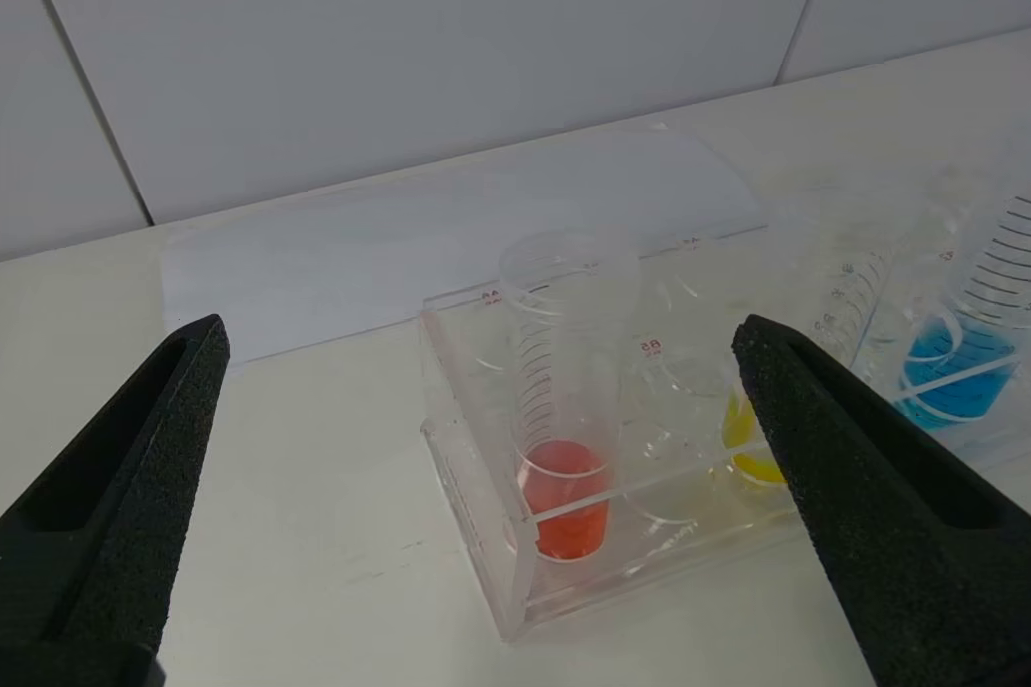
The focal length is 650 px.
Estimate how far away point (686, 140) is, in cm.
38.2
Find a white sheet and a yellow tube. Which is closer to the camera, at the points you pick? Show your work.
White sheet: at (436, 241), depth ≈ 33.5 cm
Yellow tube: at (744, 451), depth ≈ 20.2 cm
Comparison: 20.2 < 33.5
Answer: yellow tube
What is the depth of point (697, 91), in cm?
41.0
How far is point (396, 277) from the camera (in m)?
0.321
